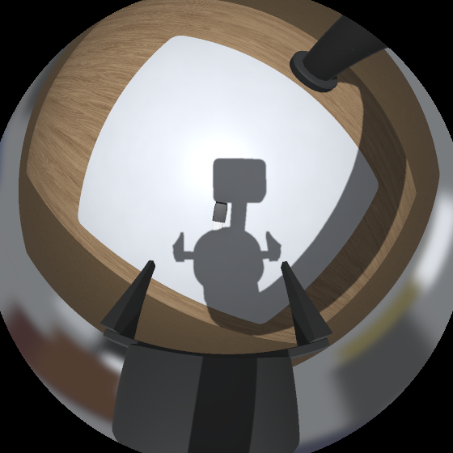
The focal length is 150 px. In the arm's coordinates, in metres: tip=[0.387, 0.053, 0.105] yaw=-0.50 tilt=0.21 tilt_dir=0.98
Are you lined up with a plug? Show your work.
Plug: pixel (219, 215)
Going straight down, the gripper lands at: (220, 222)
Offset right in the image ≈ 0.000 m
Offset up in the image ≈ 0.011 m
Image right, in the arm's axes = (cos(yaw), sin(yaw)) = (cos(-0.50), sin(-0.50)) = (0.878, -0.479)
Image up, in the arm's axes = (-sin(yaw), cos(yaw)) = (0.479, 0.878)
Move = offset right · image right + offset up · image up = 0.000 · (0.878, -0.479) + 0.011 · (0.479, 0.878) = (0.005, 0.010) m
Target = tip + move = (0.387, 0.053) + (0.005, 0.010) = (0.392, 0.063) m
Length of the move = √(0.005² + 0.010²) = 0.011 m
Lined up (within 0.02 m)? 0.011 < 0.02, so yes
